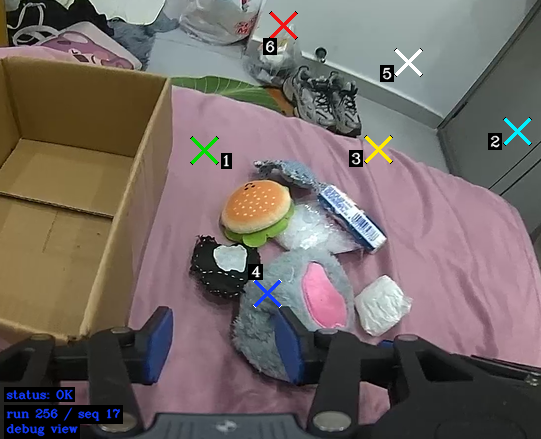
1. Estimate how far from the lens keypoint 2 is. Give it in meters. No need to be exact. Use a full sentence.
The estimated depth of keypoint 2 from the camera is 1.05 m.
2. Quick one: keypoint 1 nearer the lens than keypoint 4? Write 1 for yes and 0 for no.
0
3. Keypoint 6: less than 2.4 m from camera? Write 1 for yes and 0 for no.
1
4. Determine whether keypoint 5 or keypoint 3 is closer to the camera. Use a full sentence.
Looking at keypoint 5 and keypoint 3, what sits nearer the lens is keypoint 3.
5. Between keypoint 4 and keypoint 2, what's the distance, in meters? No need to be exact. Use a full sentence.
A string stretched from keypoint 4 to keypoint 2 would measure 1.26 m.
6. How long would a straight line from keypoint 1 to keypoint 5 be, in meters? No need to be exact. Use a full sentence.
Measured point to point, keypoint 1 and keypoint 5 are 1.23 m apart.
